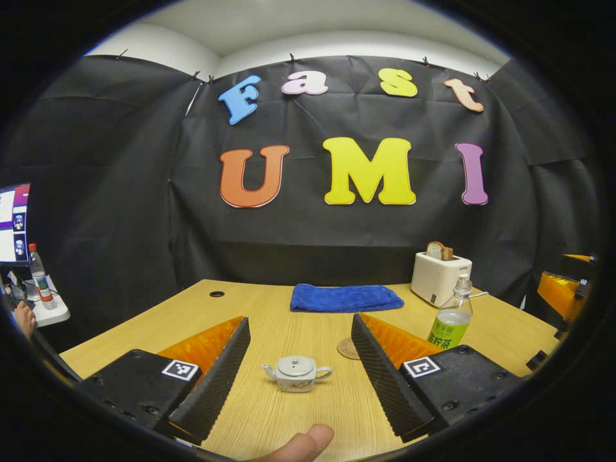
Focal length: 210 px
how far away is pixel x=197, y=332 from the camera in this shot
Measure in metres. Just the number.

0.366

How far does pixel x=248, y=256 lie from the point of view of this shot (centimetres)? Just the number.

76.0

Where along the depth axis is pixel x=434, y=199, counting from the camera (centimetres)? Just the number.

64.6

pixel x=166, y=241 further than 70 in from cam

no

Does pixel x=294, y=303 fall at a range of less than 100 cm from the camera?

yes

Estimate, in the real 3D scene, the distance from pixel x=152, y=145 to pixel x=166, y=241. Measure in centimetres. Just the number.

53.2

